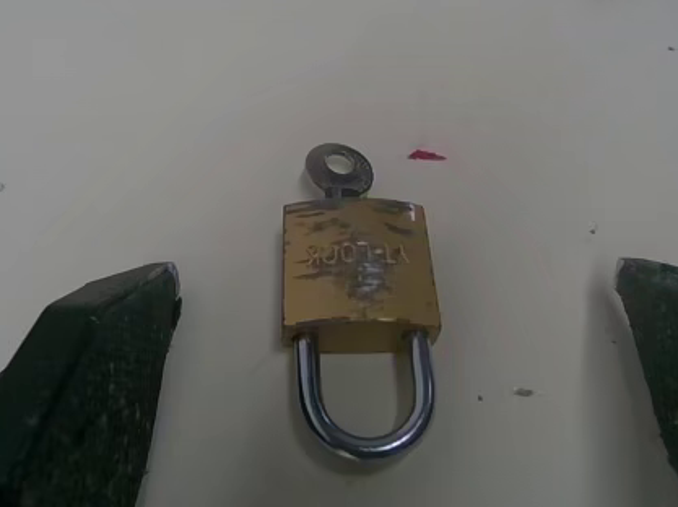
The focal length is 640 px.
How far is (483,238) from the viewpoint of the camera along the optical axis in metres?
0.115

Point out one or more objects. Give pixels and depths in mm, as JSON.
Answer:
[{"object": "key", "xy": [340, 169], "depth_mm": 121}]

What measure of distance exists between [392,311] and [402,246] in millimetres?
12

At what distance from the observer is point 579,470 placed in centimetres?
9.4

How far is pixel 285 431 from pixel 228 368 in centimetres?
1.3

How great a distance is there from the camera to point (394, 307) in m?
0.097

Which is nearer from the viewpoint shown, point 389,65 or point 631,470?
point 631,470

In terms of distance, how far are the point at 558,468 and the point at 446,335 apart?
2.6 centimetres

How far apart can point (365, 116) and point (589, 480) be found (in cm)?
7.7

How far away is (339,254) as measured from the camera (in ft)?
0.334

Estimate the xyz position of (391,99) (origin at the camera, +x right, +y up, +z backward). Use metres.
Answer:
(0.011, 0.032, -0.132)

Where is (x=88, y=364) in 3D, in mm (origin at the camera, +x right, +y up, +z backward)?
(-27, -12, -70)

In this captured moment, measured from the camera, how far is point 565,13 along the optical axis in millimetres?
149

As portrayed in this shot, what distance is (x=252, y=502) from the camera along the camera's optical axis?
9.0 cm

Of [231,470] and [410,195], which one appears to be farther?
[410,195]

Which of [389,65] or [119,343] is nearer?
[119,343]

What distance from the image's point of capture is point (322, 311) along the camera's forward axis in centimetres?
9.7

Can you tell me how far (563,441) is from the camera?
96mm
